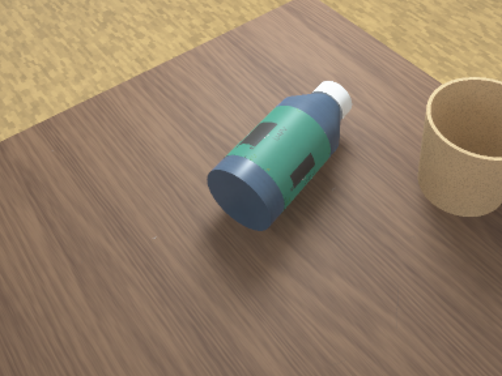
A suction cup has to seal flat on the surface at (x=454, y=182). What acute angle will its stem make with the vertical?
85 deg
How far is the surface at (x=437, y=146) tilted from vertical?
4 deg
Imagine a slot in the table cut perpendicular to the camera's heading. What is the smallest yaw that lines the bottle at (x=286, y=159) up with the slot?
53 deg
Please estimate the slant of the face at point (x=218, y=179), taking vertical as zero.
0 deg
